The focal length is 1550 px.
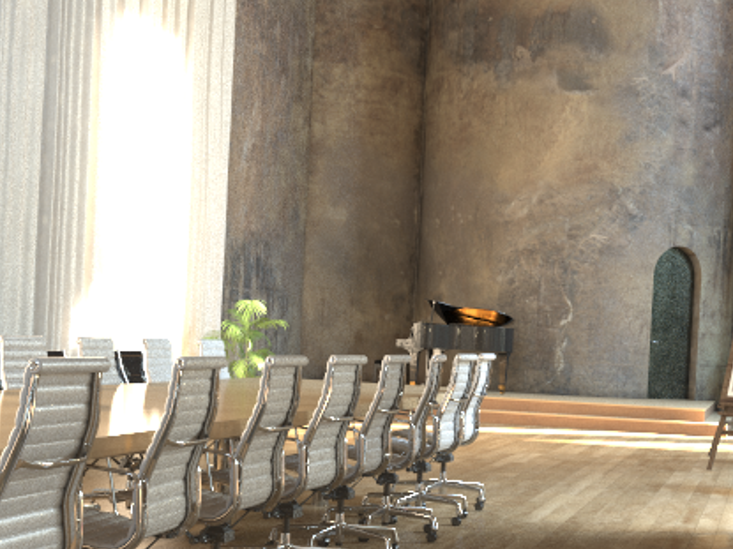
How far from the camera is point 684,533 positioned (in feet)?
30.3

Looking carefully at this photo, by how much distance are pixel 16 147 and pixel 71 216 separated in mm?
1303

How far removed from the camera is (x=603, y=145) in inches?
897

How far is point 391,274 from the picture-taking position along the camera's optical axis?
974 inches

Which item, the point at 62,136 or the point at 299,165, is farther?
the point at 299,165

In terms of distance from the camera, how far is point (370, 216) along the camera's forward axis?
24.5 m

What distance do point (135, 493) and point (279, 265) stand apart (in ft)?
59.5

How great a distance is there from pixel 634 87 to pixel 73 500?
765 inches

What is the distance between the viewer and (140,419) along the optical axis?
5.78m

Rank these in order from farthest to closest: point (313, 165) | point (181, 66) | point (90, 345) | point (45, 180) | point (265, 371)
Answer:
point (313, 165), point (181, 66), point (45, 180), point (90, 345), point (265, 371)

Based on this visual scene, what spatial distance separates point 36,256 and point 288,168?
27.4ft

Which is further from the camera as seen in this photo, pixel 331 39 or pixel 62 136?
pixel 331 39

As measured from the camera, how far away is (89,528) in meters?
5.00

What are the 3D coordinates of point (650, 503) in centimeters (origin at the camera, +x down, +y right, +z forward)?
(164, 203, 1093)

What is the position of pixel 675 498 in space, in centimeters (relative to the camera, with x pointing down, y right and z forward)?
(167, 230, 1139)

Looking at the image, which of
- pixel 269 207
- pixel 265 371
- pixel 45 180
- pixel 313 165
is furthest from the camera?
pixel 313 165

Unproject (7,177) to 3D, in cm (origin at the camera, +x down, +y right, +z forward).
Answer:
(-88, -330, 1448)

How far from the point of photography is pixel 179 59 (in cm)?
1838

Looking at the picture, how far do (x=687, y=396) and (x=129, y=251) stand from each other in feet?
32.3

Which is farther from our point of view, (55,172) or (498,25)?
(498,25)

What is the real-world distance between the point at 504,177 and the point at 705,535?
47.0ft

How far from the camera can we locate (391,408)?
7.83 meters

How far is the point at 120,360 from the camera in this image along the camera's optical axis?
49.8ft
